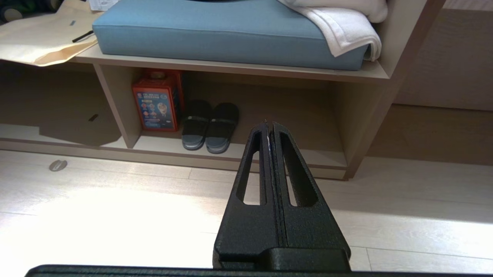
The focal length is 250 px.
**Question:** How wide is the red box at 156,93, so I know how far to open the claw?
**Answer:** 152 mm.

